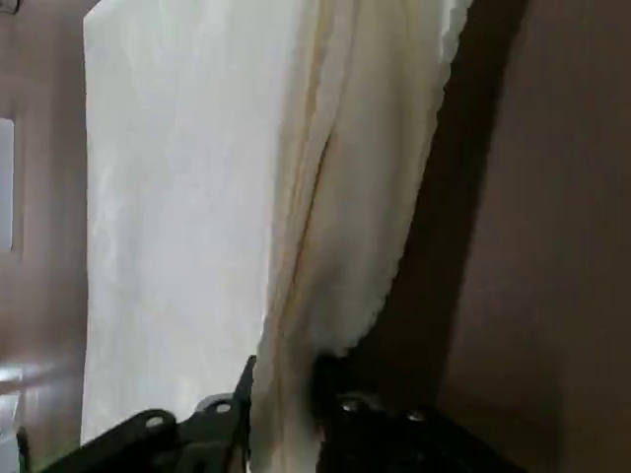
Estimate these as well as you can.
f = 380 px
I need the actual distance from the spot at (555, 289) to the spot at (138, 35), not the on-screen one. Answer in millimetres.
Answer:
283 mm.
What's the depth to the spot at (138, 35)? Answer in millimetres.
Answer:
254 mm.
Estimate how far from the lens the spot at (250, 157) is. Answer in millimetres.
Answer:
178 mm.
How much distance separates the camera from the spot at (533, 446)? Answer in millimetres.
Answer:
101 mm.
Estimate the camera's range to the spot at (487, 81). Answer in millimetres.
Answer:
108 mm.
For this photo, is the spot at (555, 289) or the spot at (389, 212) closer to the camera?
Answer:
The spot at (555, 289).
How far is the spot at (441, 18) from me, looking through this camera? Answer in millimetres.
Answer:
109 mm.
